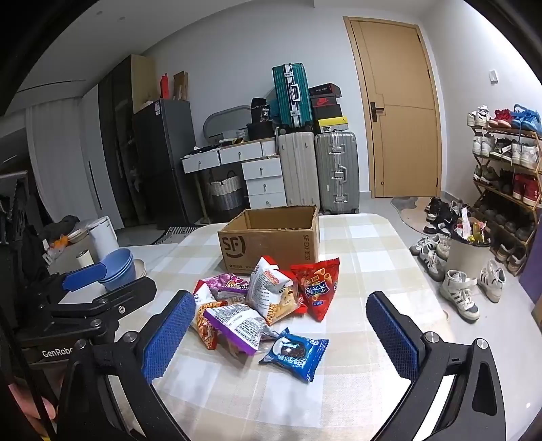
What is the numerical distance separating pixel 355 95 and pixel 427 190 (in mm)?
1539

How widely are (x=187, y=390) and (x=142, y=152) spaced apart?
263.0 centimetres

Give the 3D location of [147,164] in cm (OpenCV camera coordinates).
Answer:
(-160.9, -84.9, 204.5)

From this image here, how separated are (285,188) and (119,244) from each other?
90.71 inches

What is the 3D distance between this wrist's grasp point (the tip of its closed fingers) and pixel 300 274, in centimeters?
25.5

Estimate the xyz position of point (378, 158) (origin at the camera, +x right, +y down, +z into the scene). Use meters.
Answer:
(1.159, -0.899, 2.160)

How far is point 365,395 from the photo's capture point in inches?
8.46

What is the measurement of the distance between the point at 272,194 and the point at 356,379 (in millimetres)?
1894

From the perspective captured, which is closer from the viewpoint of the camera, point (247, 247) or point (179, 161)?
point (247, 247)

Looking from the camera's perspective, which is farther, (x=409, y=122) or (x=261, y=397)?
(x=409, y=122)

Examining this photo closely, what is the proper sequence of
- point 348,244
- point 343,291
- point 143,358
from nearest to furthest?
point 143,358
point 343,291
point 348,244

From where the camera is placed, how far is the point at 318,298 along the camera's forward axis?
352 millimetres

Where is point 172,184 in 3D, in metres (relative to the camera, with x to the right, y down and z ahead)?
(-1.210, -0.567, 2.084)

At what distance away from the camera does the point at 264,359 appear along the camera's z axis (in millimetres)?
278

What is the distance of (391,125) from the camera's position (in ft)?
6.379

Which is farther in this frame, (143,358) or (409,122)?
(409,122)

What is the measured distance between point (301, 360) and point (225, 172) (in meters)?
2.142

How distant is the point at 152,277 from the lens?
52.7cm

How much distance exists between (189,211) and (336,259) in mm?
2266

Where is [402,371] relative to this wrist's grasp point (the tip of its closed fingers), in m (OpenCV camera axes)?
(0.049, 0.020, -0.068)

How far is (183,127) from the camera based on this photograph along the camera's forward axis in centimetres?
206.2

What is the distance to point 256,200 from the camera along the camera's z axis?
209.0 cm

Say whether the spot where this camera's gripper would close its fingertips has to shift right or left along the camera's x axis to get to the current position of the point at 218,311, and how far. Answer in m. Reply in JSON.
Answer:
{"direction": "left", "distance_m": 0.091}

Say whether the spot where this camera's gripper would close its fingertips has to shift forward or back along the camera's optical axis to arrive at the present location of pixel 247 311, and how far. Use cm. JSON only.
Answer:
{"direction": "forward", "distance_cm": 16.8}

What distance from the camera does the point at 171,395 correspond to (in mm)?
227

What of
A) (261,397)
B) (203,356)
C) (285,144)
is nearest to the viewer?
(261,397)

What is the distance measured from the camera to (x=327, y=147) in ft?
5.605
